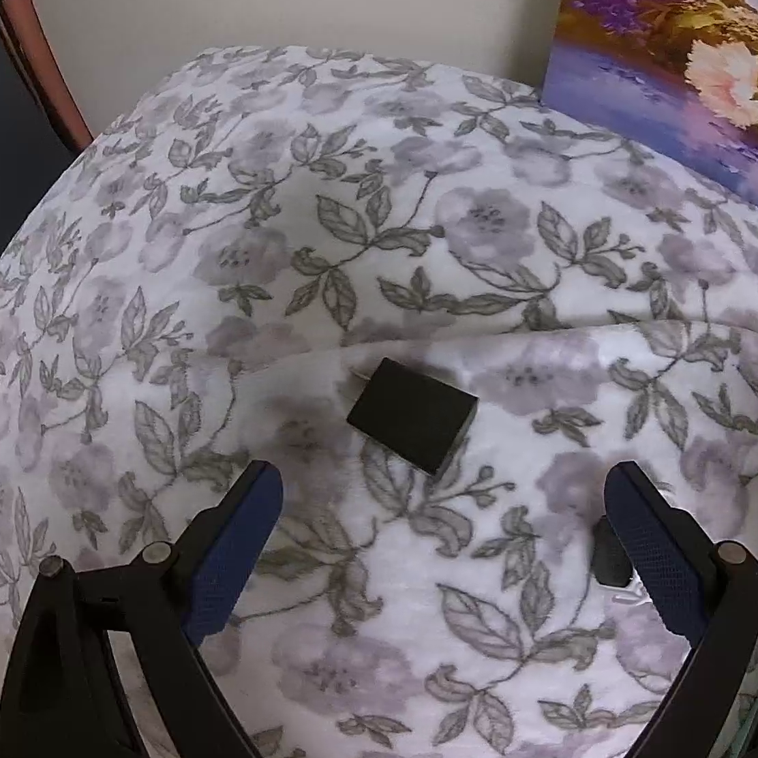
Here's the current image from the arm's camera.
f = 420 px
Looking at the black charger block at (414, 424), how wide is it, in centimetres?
5.4 centimetres
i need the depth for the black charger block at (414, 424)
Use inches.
7.4 inches
